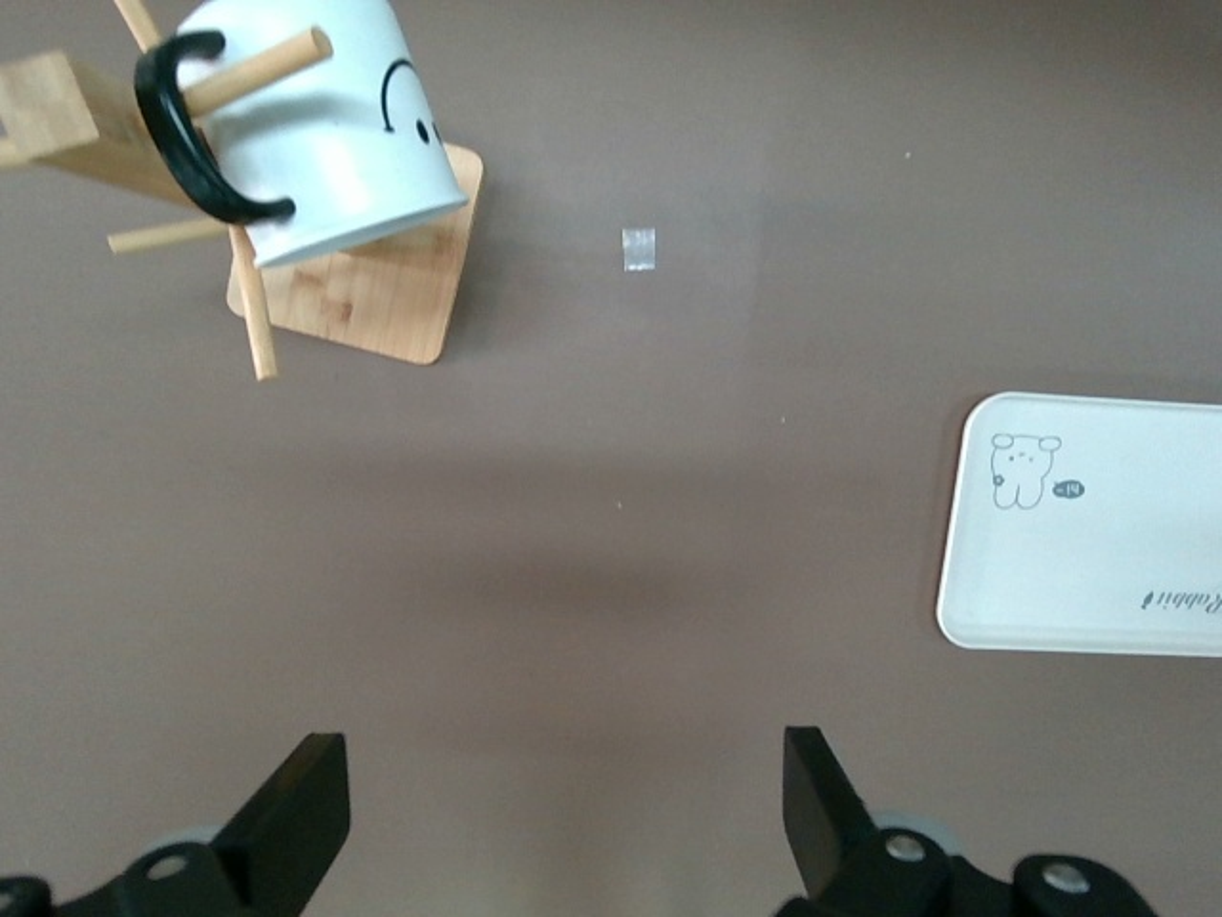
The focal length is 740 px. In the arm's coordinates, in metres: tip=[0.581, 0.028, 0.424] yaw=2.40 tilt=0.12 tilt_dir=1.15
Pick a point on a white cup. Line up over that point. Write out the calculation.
White cup: at (340, 142)
Going straight down, the gripper lands at: (584, 438)
Offset right in the image ~ -0.084 m
Offset up in the image ~ 0.160 m
Image right, in the arm's axes = (cos(yaw), sin(yaw)) = (cos(2.40), sin(2.40)) = (-0.737, 0.675)
Image up, in the arm's axes = (-sin(yaw), cos(yaw)) = (-0.675, -0.737)
Move = offset right * image right + offset up * image up = -0.084 * (-0.737, 0.675) + 0.160 * (-0.675, -0.737) = (-0.046, -0.175) m
Goal = tip + move = (0.581, 0.028) + (-0.046, -0.175) = (0.535, -0.147) m
Length of the move = sqrt((-0.046)**2 + (-0.175)**2) = 0.181 m
Already lined up (within 0.02 m)? 0.181 >= 0.02, so no
